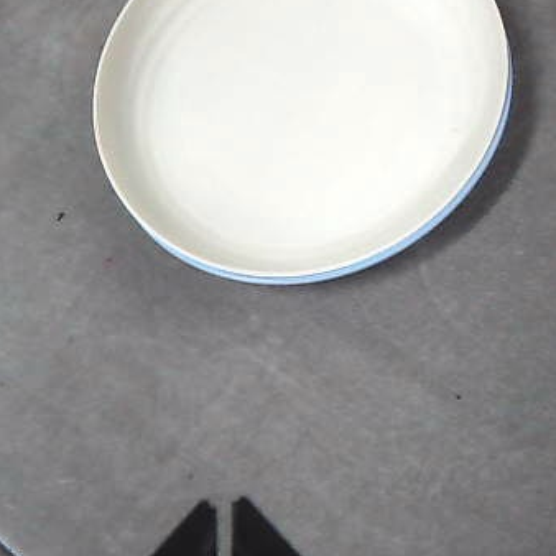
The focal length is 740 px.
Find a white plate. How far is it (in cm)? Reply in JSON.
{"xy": [300, 109], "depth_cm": 38.8}
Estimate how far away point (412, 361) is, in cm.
33.8
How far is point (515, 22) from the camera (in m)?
0.378
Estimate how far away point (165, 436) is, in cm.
35.9
